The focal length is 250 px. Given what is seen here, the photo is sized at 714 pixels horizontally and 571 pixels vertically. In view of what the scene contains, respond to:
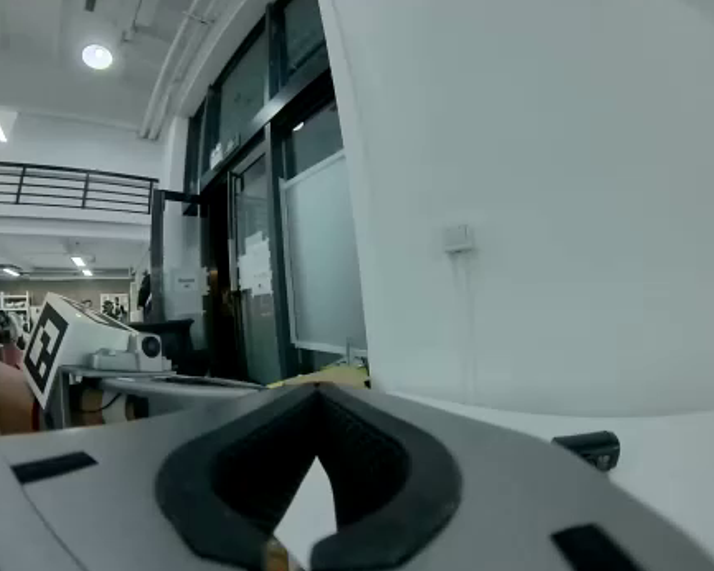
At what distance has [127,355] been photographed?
0.437 feet

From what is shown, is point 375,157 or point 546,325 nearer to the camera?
point 546,325

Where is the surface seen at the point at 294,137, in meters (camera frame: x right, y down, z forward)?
(-0.491, -1.214, 1.800)

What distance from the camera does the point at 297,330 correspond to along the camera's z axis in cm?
183.7

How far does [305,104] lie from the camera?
1657mm

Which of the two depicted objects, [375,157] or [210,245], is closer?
[375,157]

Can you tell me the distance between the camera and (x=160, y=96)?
3014mm

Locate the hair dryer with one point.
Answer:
(587,448)

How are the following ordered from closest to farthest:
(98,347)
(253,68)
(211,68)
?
(98,347), (253,68), (211,68)

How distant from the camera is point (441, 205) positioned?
0.781 meters

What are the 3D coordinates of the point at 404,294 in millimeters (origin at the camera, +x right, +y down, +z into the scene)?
(168, 32, 880)

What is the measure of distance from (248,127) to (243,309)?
1.830m

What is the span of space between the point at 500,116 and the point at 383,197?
482 mm

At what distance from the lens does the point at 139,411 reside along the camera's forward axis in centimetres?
10.2

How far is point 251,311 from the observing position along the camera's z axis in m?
2.237

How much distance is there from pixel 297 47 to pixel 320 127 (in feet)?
4.002

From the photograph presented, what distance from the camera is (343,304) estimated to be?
153.6 cm

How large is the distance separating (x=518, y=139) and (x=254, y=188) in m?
2.182
